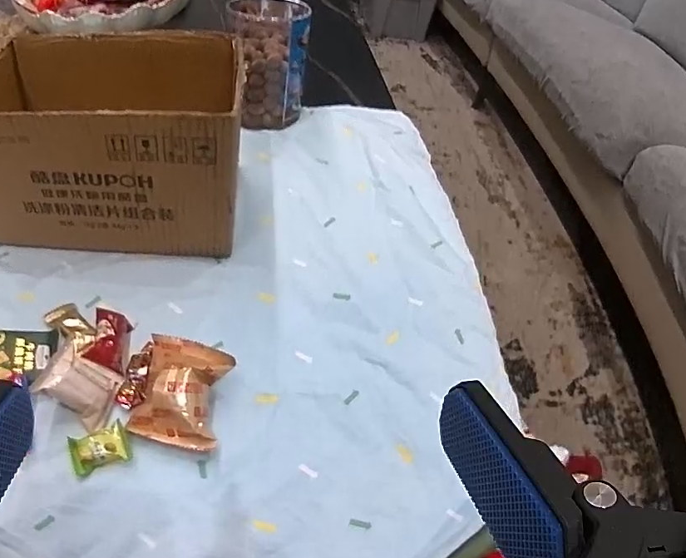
For point (148, 275) versus point (574, 252), the deeper object is point (574, 252).
The depth of point (374, 400) is 383 mm.
The straight-line distance between point (12, 221) and point (7, 538) is 272 mm.
The straight-line distance between point (194, 446) and point (55, 416) is 110 mm.
Between point (12, 221) and point (194, 446), the lens is nearest to point (194, 446).
Measured from the camera, the closer of point (55, 416) and point (7, 538) is point (7, 538).
